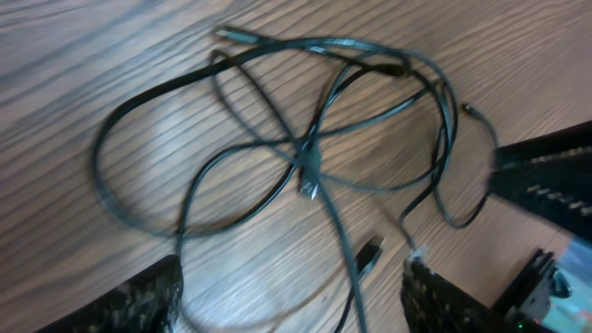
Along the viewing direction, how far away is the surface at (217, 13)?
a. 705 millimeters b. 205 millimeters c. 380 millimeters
b. 205 millimeters
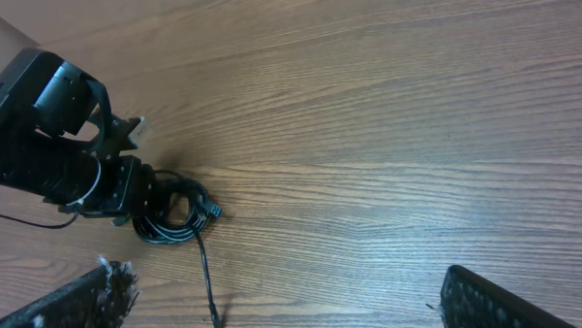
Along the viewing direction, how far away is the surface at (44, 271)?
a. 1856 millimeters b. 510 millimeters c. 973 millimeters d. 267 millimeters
b. 510 millimeters
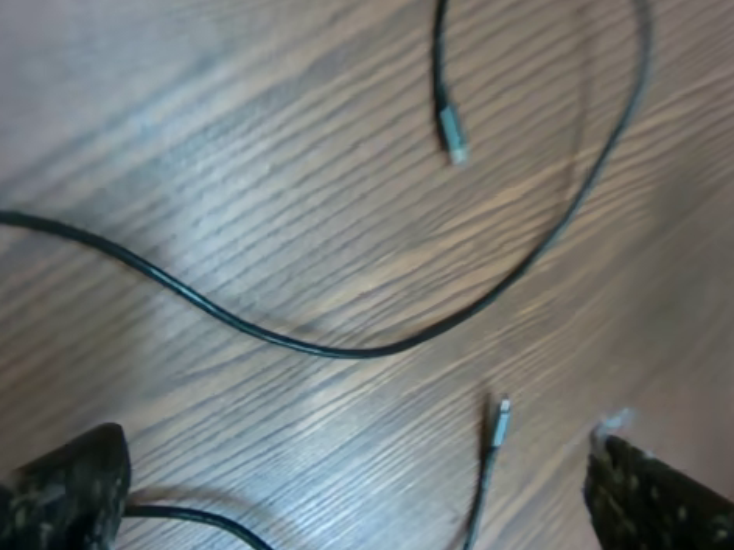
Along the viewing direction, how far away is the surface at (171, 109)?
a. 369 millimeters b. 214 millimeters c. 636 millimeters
b. 214 millimeters
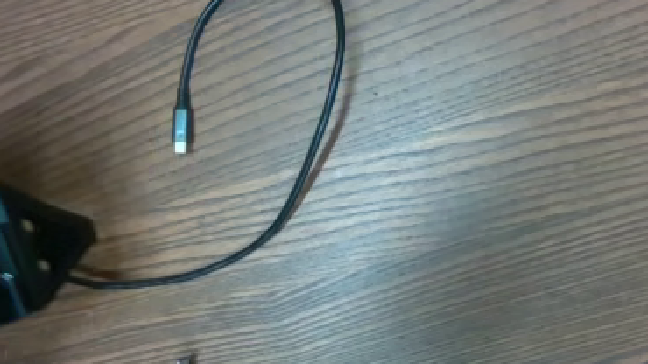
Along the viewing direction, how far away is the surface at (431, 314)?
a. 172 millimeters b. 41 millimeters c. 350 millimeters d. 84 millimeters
c. 350 millimeters
